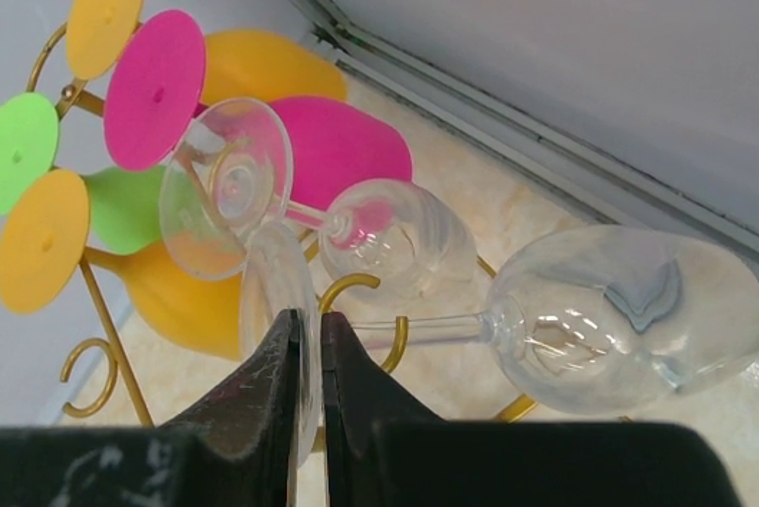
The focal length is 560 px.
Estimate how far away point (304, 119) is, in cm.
30.5
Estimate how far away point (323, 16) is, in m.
0.690
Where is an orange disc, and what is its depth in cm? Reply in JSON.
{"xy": [45, 234], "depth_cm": 28.6}
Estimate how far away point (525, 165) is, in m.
0.513
